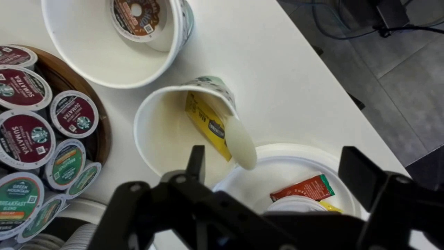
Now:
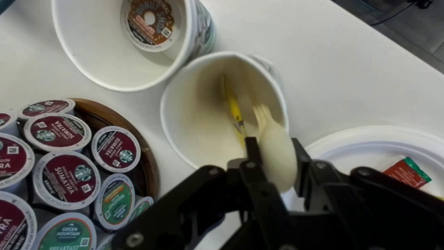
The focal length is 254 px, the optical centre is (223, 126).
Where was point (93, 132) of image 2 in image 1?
[54, 94]
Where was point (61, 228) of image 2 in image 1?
[12, 185]
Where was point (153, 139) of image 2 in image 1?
[112, 109]
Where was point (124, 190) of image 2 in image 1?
[76, 154]
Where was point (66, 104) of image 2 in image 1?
[27, 56]
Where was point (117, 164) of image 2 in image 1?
[73, 129]
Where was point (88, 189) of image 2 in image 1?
[43, 151]
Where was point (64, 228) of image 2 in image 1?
[15, 185]
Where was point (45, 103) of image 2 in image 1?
[3, 49]
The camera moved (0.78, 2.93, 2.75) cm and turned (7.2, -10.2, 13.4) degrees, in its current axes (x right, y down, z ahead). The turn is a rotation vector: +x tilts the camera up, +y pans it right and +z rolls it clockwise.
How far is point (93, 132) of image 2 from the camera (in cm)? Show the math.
In image 1: (54, 94)
Lens distortion: small
With the camera's turn undone = (54, 94) rotated by (-7.2, 10.2, -13.4) degrees = (113, 159)
Parallax in y = 159 - 132 = 27 px
Pixels from centre = 159 - 126 = 33 px
Depth = (focal length * move down - pixels from centre * move ahead) / parallax = (254 * 2.93 - 33 * 2.75) / 27 = (744.22 - 90.75) / 27 = 653.47 / 27 = 24.2 cm
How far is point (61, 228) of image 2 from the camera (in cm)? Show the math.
In image 1: (12, 185)
Lens distortion: small
With the camera's turn undone = (12, 185) rotated by (-7.2, 10.2, -13.4) degrees = (92, 250)
Parallax in x = 92 - 61 = 31 px
Pixels from centre = 92 - 223 = -131 px
Depth = (focal length * move right - pixels from centre * move ahead) / parallax = (254 * 0.78 - (-131) * 2.75) / 31 = (198.12 - (-360.25)) / 31 = 558.37 / 31 = 18.0 cm
